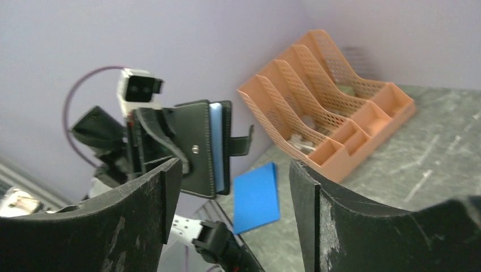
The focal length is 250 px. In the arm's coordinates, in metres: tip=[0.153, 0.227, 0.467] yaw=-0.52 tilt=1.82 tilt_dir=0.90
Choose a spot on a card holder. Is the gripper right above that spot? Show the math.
Card holder: at (201, 144)
Where the gripper would land: below the picture
Offset right in the picture ≈ -0.063 m
Offset up in the picture ≈ 0.099 m
Picture right, in the arm's axes = (cos(yaw), sin(yaw)) = (cos(-0.52), sin(-0.52)) = (0.868, -0.497)
Picture up, in the arm's axes = (-sin(yaw), cos(yaw)) = (0.497, 0.868)
Move = offset right · picture right + offset up · picture up = -0.063 · (0.868, -0.497) + 0.099 · (0.497, 0.868) = (-0.005, 0.117) m
New position = tip + move = (0.153, 0.227) + (-0.005, 0.117) = (0.148, 0.344) m
Distance to move = √((-0.005)² + 0.117²) = 0.117 m
Lined up (within 0.02 m)? 0.117 ≥ 0.02, so no
